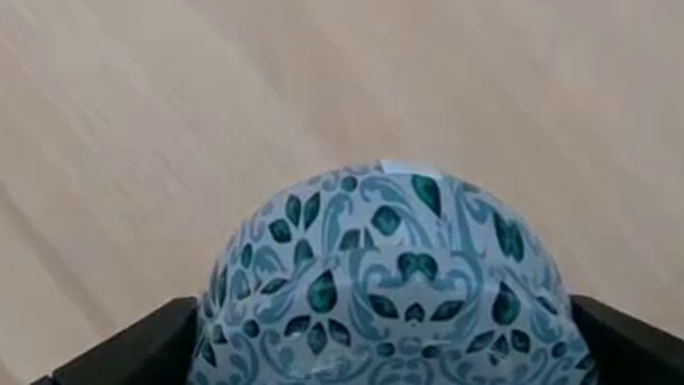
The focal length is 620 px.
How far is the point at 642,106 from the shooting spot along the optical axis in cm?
18.1

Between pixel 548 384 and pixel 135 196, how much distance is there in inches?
4.87

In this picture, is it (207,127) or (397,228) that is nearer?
(397,228)

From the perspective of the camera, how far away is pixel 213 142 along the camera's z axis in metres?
0.173

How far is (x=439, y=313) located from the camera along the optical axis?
77mm

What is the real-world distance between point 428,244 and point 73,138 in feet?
0.418

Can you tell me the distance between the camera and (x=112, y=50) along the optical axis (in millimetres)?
174

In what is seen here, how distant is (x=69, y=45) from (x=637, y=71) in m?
0.162

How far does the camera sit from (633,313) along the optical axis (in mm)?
175

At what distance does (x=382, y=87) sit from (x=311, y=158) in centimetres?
2.9

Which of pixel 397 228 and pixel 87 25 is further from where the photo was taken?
pixel 87 25

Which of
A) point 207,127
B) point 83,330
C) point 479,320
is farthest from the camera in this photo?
point 83,330

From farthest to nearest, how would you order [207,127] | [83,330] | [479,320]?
[83,330] > [207,127] > [479,320]

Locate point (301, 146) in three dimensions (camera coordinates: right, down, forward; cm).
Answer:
(-1.2, -1.3, 17.4)

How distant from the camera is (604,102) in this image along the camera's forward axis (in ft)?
0.593

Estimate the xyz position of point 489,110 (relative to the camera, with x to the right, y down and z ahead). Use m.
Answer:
(0.042, -0.023, 0.179)

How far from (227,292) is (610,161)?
0.434 feet

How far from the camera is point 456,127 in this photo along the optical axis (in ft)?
0.582

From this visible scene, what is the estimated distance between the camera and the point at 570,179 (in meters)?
0.178

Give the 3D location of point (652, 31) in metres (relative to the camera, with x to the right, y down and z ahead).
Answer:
(0.090, -0.046, 0.184)

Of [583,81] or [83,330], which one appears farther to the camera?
[83,330]

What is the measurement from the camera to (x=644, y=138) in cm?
18.0

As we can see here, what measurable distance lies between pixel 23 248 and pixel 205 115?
191 mm
